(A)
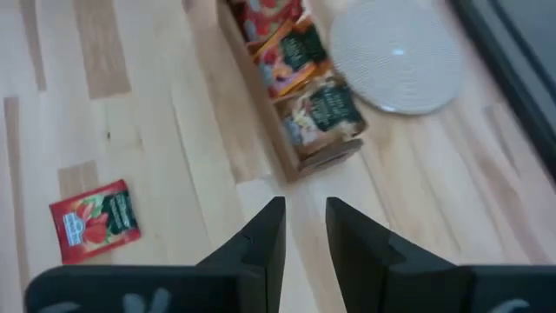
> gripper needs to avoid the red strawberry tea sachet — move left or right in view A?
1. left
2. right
2
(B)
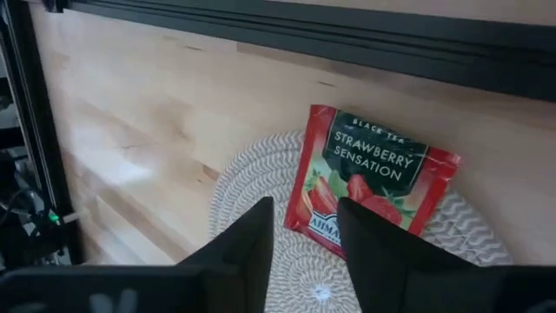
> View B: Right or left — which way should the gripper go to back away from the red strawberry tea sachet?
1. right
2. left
2
